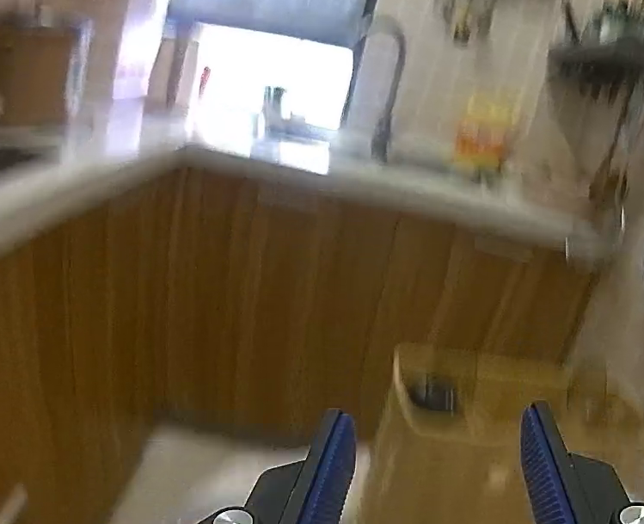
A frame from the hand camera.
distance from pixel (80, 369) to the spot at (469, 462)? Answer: 81.2 centimetres
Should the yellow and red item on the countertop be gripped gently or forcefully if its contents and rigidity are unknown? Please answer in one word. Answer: Gently
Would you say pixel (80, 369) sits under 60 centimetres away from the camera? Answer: no
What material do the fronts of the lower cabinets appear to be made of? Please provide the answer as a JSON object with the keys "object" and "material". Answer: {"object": "lower cabinet fronts", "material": "wood or wood-effect laminate"}
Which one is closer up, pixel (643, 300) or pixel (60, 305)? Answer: pixel (60, 305)
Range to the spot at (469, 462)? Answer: 28.5 centimetres
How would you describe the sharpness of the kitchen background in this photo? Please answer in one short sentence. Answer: The kitchen background is noticeably blurred.
